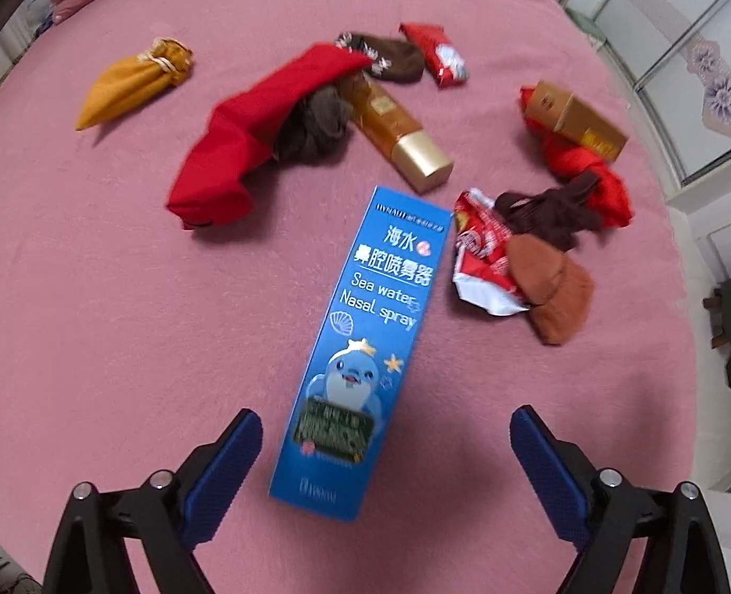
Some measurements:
pixel of the gold bottle ... [400, 128]
front-most of point [596, 109], point [527, 339] ... Point [527, 339]
red cloth pixel ... [259, 128]
Distance (point [369, 265], point [343, 301]) ... 0.023 meters
blue nasal spray box pixel ... [363, 350]
